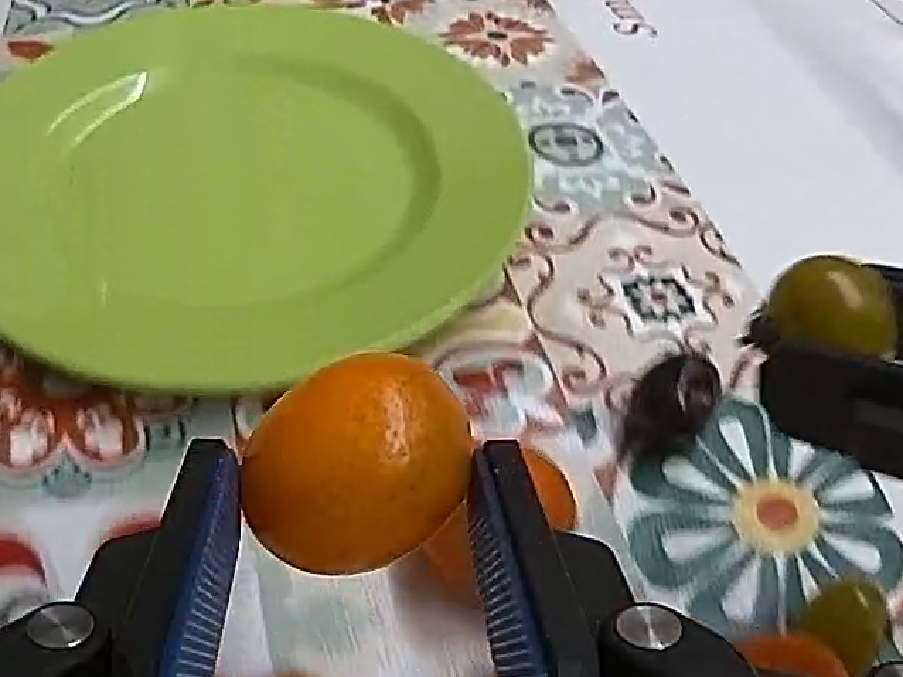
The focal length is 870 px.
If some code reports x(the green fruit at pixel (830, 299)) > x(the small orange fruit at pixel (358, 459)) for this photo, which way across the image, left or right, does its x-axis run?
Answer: right
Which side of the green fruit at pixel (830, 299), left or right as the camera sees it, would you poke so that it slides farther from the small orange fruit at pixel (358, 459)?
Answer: left
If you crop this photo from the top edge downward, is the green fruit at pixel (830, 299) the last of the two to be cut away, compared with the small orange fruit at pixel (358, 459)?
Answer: no
